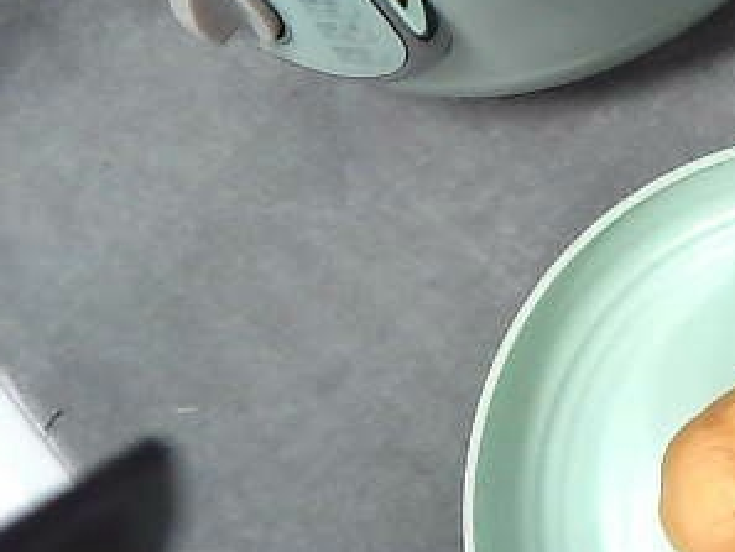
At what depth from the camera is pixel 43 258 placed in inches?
17.48

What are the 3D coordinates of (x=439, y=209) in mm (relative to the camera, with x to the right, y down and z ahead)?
(24, -22, 378)

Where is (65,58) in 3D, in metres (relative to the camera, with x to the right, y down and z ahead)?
(-0.120, -0.088, 0.474)

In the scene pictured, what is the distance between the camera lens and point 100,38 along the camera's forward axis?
0.469m

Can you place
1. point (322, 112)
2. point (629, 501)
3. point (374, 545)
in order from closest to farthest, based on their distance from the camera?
point (629, 501) < point (374, 545) < point (322, 112)

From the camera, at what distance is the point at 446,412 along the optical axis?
1.162ft

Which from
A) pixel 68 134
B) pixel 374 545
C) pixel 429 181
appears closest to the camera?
pixel 374 545

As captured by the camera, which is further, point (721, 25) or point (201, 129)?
point (201, 129)

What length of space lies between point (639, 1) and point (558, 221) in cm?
7.9

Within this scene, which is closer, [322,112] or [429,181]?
[429,181]

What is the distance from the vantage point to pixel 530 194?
0.364 metres

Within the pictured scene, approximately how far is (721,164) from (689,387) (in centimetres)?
6.5

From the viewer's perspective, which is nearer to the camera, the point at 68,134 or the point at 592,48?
the point at 592,48

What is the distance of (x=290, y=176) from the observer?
16.05 inches

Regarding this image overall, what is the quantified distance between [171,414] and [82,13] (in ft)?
0.594

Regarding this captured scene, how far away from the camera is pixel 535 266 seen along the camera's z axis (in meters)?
0.356

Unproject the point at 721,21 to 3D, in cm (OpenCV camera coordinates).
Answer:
(11.6, -8.4, 35.3)

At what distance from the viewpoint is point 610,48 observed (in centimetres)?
32.6

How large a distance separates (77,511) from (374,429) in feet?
0.832

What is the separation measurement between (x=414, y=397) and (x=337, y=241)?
0.210 feet

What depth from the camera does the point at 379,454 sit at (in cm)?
35.9

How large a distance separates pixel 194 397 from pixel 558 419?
133 millimetres

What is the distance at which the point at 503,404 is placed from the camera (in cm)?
32.0
